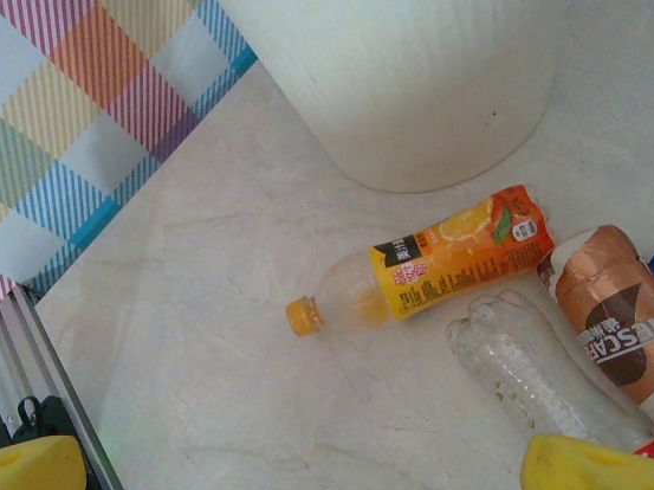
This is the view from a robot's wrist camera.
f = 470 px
how far do the fingers have to go forward to get to the orange-labelled bottle at x=442, y=270
Give it in cm.

In the pointing direction, the distance still to close between the jaws and the orange-labelled bottle at x=442, y=270 is 23.5 cm.

how far do the fingers have to go forward to get to the brown-labelled bottle at x=614, y=326
Give it in cm.

In the pointing direction, the distance still to close between the jaws and the brown-labelled bottle at x=614, y=326 is 16.2 cm.

Right or left: which way to slide the gripper toward the brown-labelled bottle at x=614, y=326?

The side of the gripper that the brown-labelled bottle at x=614, y=326 is on is the right.

